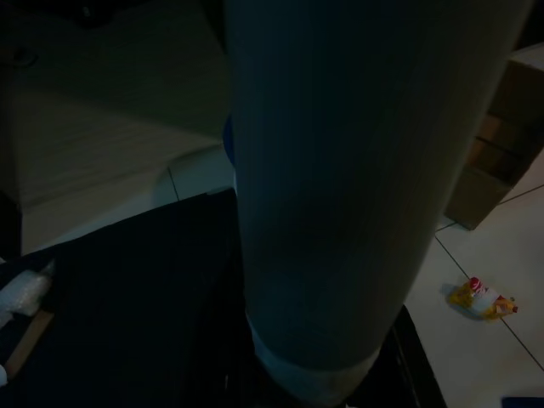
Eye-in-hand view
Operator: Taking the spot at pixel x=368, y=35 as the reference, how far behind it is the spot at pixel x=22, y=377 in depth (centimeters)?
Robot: 71.2 cm
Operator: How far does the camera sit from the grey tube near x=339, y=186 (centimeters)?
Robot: 4.4 cm
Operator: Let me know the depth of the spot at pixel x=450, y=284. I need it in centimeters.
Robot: 79.2 cm
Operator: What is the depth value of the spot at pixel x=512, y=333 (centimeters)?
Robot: 72.2 cm
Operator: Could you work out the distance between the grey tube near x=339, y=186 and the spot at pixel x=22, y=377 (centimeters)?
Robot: 96.4 cm
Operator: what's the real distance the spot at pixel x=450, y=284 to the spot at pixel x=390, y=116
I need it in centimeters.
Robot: 88.3 cm
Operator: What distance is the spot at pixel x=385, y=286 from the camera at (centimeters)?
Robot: 5.5 cm
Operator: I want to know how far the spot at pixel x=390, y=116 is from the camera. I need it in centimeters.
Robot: 3.8 cm
